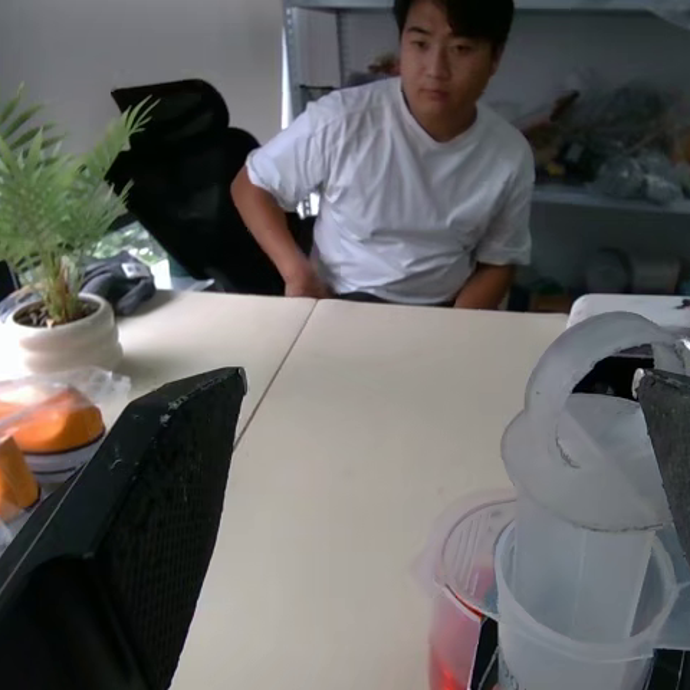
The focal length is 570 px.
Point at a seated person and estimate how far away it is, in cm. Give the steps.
Pixel: (408, 189)
Edge pixels: (249, 155), (532, 155)
Size in the image = 532 − 249 = 283 px
Actual size ≈ 48.3 cm
Depth = focal length × actual size / size in the image = 570 × 48.3 / 283 = 97.3 cm
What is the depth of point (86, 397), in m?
0.45
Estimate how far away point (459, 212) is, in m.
0.96
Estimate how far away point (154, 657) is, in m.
0.07
